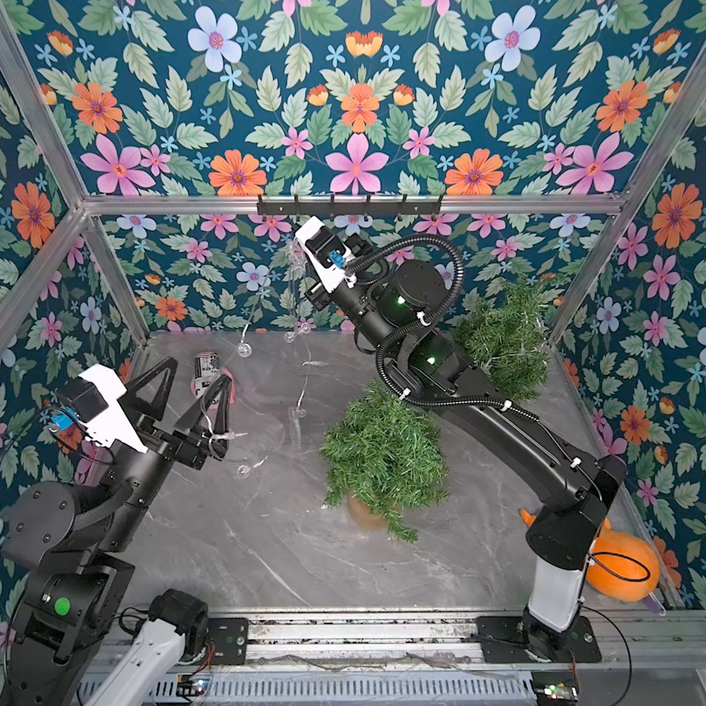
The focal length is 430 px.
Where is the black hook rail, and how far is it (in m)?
(296, 209), 0.933 m
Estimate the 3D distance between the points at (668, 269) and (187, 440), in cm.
96.5
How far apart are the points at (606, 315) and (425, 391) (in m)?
0.798
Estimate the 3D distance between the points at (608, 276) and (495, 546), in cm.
69.9
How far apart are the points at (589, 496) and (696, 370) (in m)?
0.562
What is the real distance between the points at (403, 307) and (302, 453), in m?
0.598
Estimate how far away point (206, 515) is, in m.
0.901
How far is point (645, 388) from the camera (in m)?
0.931
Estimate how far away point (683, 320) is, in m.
0.828
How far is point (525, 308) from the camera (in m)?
0.741
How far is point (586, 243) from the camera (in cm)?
105.1
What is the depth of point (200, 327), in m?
1.250
